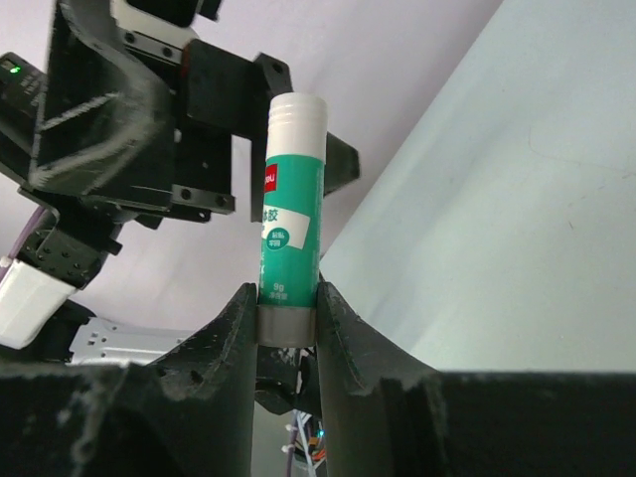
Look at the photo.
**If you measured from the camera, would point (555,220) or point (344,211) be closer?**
It's point (555,220).

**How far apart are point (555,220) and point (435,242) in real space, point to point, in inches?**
5.7 in or so.

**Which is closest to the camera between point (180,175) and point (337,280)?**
Point (180,175) is closer.

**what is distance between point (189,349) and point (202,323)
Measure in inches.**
~30.0 in

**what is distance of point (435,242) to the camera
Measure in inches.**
Looks like 20.7 in.

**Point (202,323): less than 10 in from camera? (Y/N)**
N

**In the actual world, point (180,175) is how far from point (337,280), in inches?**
18.8 in

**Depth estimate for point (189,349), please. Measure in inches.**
I'd say 3.4 in.

